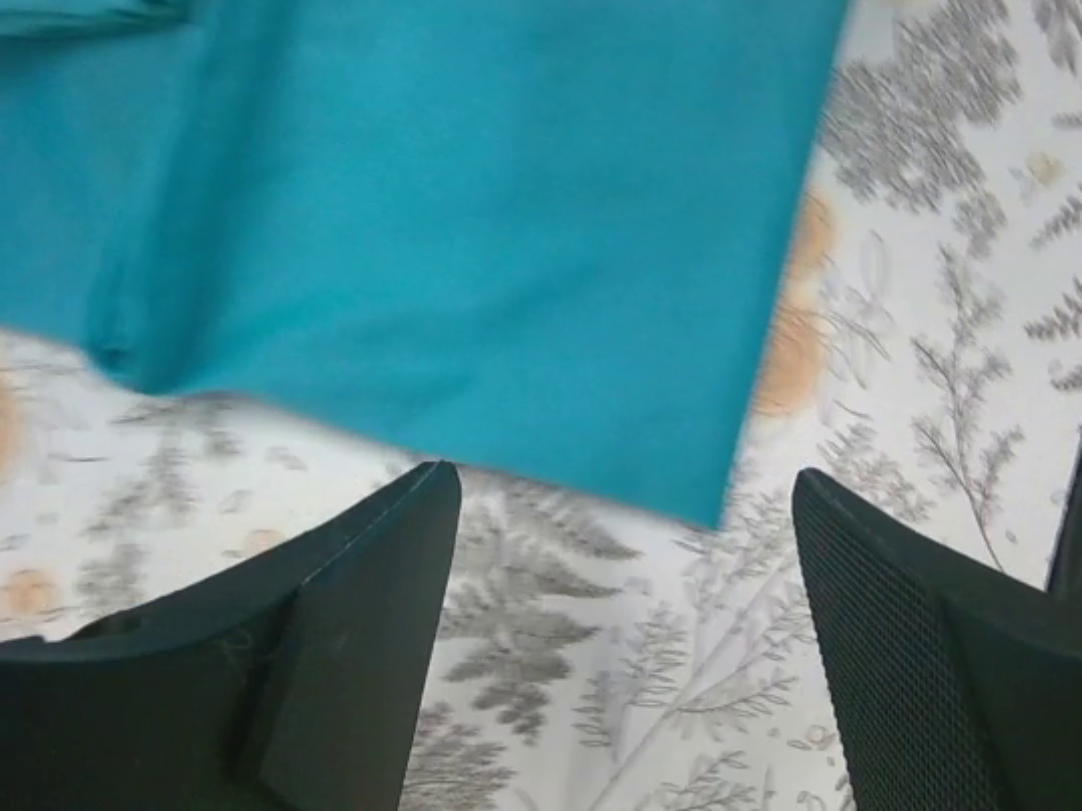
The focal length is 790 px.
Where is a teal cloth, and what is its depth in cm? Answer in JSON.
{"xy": [448, 185], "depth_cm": 22.6}
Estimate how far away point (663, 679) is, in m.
0.241
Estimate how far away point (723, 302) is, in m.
0.238
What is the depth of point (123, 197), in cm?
20.7
